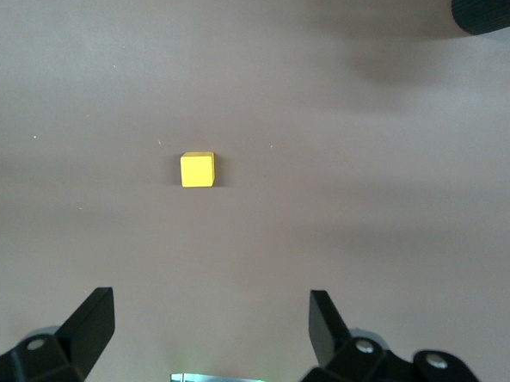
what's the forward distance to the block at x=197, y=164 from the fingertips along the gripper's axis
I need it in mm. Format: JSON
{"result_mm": 371}

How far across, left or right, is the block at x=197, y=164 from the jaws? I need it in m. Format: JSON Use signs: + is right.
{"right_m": -0.048}

